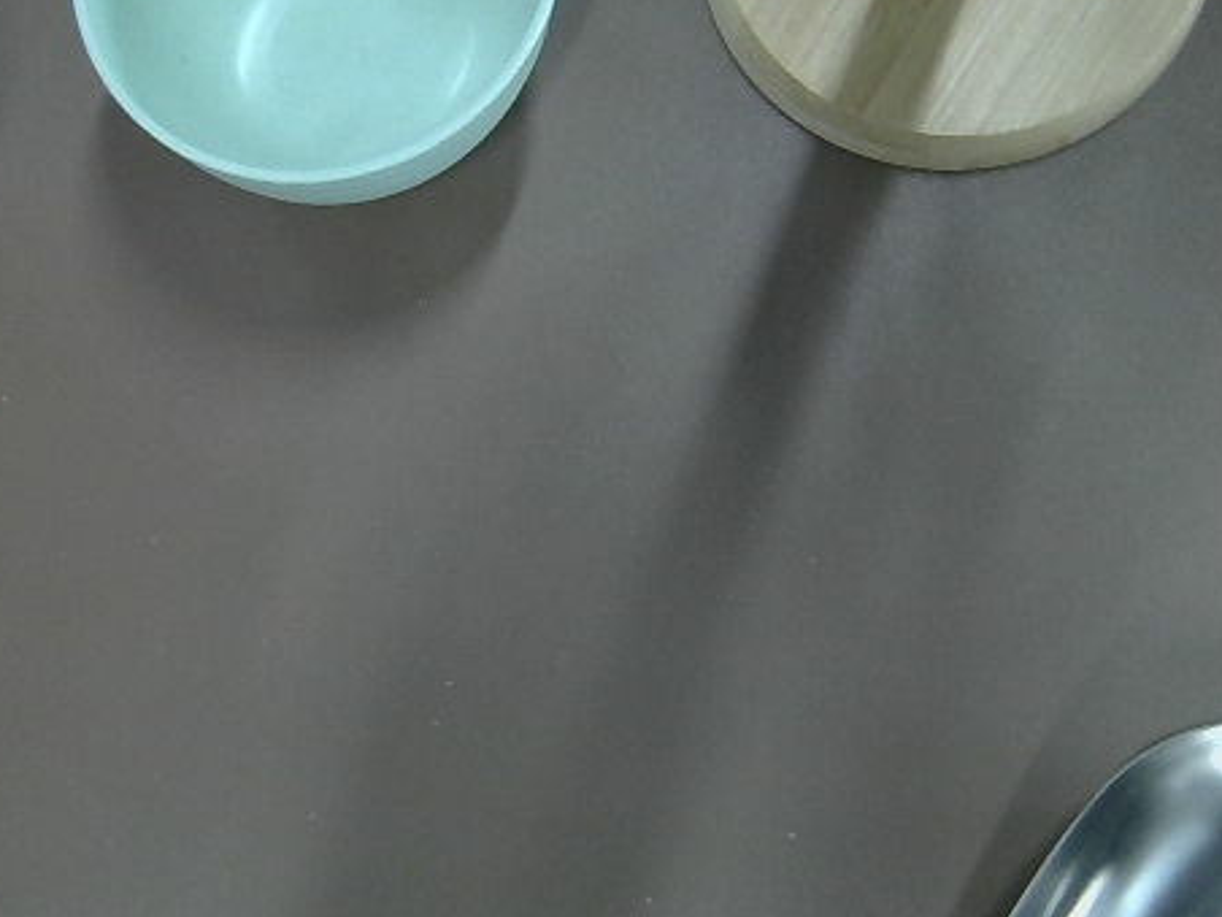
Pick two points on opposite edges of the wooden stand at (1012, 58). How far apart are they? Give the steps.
Real size: about 12.4 cm
Edge pixels: (736, 58), (1171, 58)
Apparent size = 1171 - 736 = 435 px
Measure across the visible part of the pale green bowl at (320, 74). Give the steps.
Real size: about 11.5 cm
Edge pixels: (101, 74), (528, 74)
Apparent size = 528 - 101 = 427 px
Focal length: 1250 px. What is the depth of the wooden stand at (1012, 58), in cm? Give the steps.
Depth = focal length * real size / apparent size = 1250 * 12.4 / 435 = 35.6 cm
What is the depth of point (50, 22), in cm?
40.1
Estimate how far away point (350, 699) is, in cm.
36.4
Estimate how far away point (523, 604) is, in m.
0.363
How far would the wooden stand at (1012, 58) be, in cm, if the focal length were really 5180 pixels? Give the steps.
Depth = focal length * real size / apparent size = 5180 * 12.4 / 435 = 147.7 cm
